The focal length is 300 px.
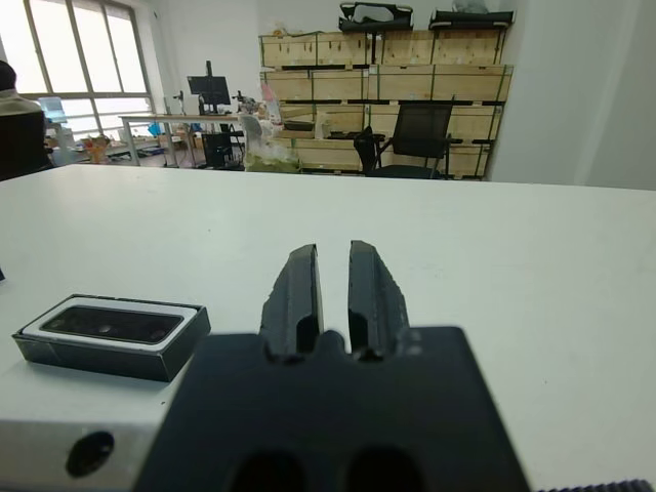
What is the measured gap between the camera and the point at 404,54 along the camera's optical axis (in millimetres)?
2262

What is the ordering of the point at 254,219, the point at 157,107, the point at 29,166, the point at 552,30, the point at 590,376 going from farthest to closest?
the point at 157,107, the point at 552,30, the point at 29,166, the point at 254,219, the point at 590,376

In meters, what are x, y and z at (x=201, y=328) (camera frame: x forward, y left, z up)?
(0.208, 0.094, -0.045)

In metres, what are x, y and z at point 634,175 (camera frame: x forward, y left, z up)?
(1.862, -1.860, 0.548)

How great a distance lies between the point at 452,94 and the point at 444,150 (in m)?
0.501

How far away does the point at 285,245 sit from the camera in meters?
0.354

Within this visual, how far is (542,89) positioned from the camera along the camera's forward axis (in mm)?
1948

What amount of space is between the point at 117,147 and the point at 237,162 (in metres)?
1.362

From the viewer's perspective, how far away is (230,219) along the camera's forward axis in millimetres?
431

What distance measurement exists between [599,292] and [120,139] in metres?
4.520

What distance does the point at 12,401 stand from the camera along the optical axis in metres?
0.163

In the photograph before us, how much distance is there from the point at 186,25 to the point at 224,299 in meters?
4.506

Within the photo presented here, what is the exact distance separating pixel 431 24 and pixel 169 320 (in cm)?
274.9

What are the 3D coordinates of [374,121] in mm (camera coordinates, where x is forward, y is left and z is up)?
(2421, -287, 1128)

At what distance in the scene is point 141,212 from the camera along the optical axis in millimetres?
461

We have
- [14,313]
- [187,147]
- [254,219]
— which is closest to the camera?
[14,313]

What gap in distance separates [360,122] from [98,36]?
3.591m

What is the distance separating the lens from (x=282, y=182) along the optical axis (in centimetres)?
63.1

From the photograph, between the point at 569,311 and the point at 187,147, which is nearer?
the point at 569,311

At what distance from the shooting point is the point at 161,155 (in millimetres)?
3550

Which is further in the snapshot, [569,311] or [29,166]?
[29,166]

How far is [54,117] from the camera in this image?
295.1cm
